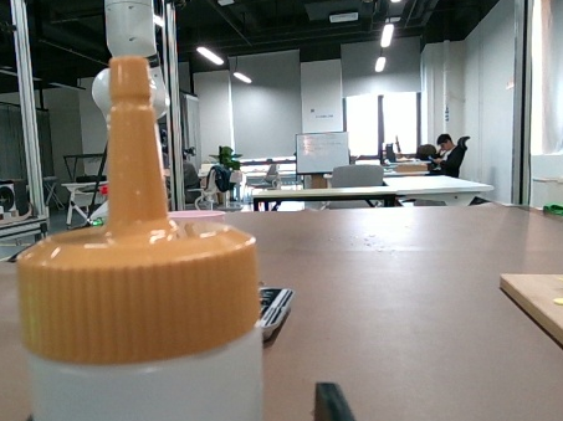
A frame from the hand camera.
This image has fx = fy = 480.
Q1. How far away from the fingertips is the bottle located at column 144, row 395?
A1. 82 millimeters

